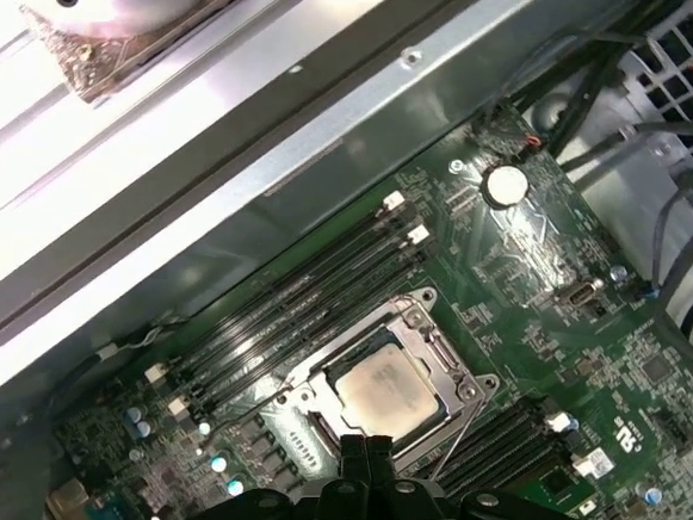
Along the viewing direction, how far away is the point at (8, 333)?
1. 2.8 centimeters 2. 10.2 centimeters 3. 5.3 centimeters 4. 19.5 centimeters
2
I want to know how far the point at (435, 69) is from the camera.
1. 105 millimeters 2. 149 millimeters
1
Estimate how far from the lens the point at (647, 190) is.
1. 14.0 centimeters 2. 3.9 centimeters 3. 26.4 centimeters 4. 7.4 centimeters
3
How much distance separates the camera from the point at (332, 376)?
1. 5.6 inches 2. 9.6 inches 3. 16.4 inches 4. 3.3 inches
2
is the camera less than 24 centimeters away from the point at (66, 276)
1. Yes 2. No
1
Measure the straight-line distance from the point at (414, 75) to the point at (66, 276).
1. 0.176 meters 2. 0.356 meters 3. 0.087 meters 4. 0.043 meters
3
